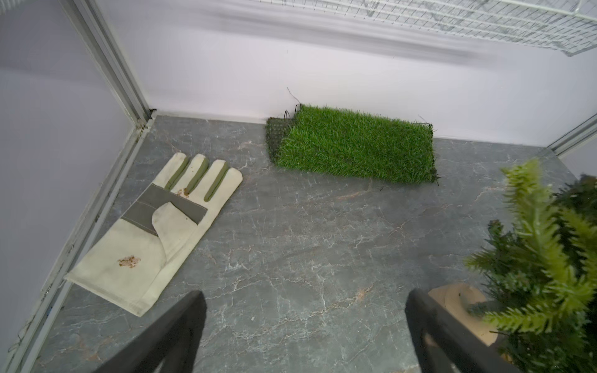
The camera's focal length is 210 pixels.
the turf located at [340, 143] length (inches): 15
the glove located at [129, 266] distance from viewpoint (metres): 0.31
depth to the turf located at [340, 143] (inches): 18
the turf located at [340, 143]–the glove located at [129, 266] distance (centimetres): 42
